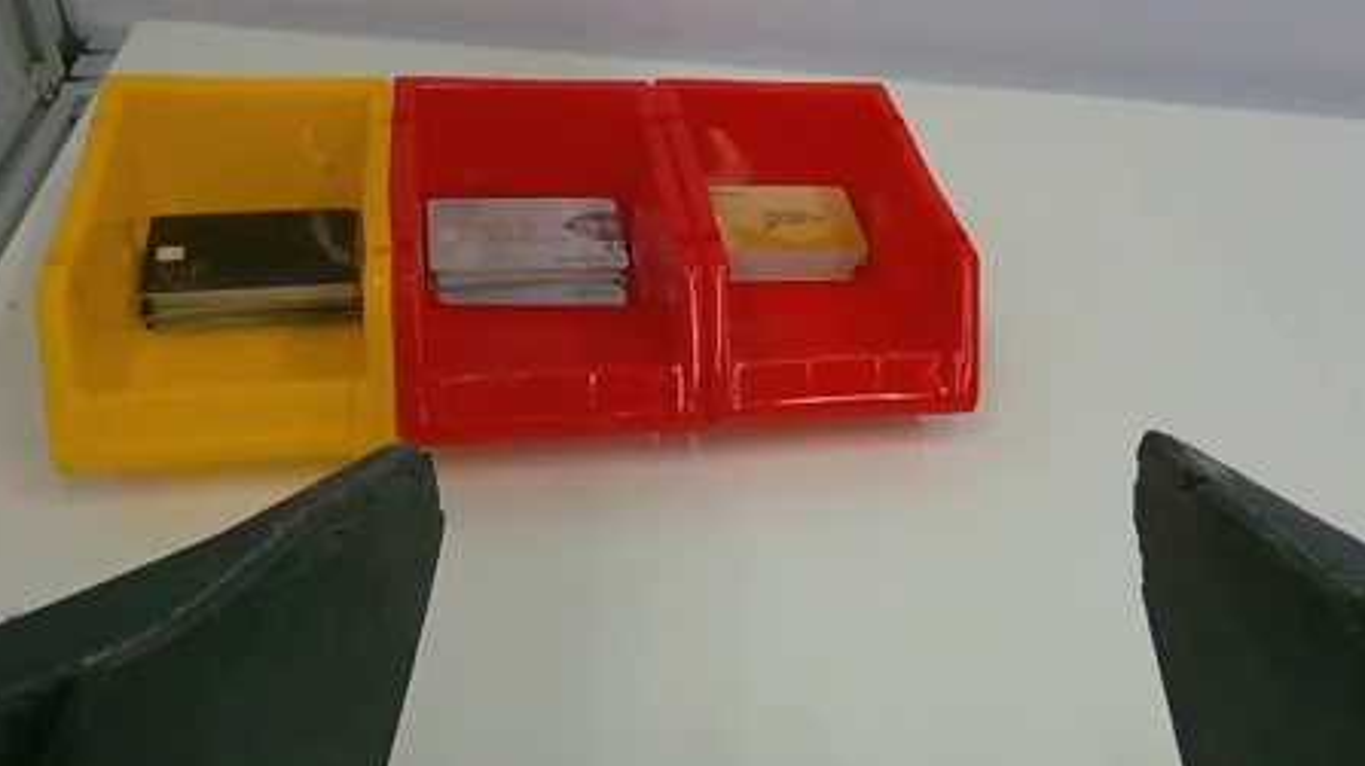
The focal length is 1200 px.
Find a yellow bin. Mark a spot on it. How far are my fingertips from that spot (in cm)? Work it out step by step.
Where the fingertips would meet: pixel (780, 470), depth ≈ 14.9 cm
Yellow bin: pixel (279, 392), depth ≈ 45.0 cm
Ahead = object depth − fingertip depth = 45.0 − 14.9 = 30.1 cm
Right of the fingertips ≈ -18.8 cm
Down from the fingertips ≈ 1.0 cm
Straight-line distance = √(ahead² + right² + down²) = √(30.1² + (-18.8)² + 1.0²) = 35.5 cm
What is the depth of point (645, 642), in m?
0.441
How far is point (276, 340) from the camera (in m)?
0.524
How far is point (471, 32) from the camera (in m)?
0.743
